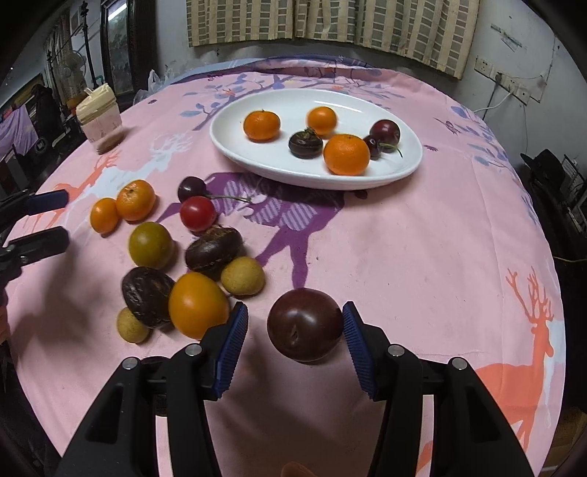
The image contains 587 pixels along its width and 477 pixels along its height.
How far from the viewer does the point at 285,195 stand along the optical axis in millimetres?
198

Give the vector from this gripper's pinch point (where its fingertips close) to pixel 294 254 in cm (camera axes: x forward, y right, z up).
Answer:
(3.6, -0.2, 3.3)

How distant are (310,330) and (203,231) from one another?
4.82 inches

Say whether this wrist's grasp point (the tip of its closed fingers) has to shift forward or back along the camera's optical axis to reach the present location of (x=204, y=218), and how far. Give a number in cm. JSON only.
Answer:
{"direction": "forward", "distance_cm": 3.4}

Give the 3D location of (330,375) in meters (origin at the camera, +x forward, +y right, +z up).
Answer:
(0.116, 0.021, -0.073)

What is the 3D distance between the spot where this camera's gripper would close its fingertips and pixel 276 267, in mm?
41

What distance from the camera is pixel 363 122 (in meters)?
0.278

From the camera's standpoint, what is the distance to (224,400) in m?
0.106

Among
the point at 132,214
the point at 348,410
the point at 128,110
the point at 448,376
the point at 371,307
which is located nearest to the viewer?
the point at 448,376

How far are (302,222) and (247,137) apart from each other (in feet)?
0.470

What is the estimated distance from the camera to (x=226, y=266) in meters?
0.135

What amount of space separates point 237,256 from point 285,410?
110 millimetres

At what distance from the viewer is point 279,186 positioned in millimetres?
204

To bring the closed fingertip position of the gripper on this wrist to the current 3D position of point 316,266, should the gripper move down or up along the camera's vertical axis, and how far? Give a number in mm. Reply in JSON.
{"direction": "up", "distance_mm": 25}

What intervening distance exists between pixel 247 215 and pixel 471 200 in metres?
0.253

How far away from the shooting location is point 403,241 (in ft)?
0.567

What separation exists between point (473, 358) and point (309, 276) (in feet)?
0.462

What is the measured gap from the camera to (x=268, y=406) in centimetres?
10.6

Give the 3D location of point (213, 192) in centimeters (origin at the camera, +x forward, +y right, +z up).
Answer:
(20.1, -7.7, 5.5)

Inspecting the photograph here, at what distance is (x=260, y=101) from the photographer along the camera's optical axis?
0.282 metres

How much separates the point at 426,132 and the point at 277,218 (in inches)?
12.67

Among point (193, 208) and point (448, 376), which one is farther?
point (193, 208)

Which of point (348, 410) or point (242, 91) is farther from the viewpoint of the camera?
point (242, 91)

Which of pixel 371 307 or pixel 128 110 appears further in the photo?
pixel 128 110

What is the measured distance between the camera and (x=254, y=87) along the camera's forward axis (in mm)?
386

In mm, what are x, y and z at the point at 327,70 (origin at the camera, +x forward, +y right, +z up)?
(446, 85, 466)

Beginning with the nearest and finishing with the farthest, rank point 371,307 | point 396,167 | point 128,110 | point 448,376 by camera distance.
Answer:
1. point 448,376
2. point 371,307
3. point 396,167
4. point 128,110
